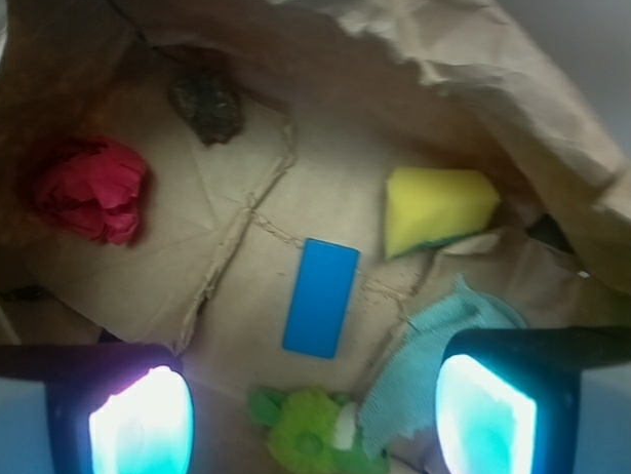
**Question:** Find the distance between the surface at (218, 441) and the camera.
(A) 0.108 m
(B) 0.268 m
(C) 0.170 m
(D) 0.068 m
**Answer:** C

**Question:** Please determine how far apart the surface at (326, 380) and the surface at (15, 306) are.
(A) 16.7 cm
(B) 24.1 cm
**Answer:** A

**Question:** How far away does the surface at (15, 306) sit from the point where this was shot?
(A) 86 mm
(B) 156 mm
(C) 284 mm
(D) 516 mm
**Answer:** B

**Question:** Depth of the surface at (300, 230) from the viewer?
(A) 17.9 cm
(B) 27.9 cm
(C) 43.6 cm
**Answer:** A

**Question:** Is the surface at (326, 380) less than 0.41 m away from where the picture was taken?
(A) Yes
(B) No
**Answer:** A

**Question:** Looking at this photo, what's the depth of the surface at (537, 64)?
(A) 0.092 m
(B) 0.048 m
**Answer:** A

